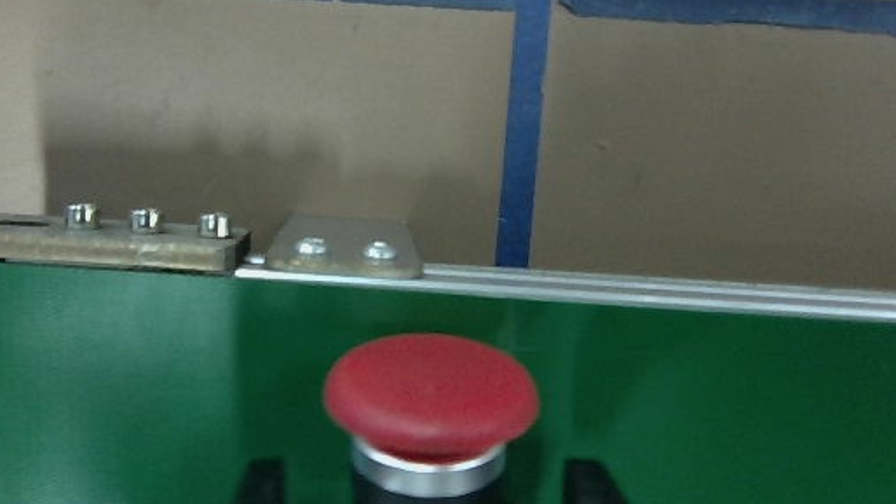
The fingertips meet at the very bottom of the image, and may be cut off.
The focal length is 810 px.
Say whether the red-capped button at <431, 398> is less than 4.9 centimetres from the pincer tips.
Yes.

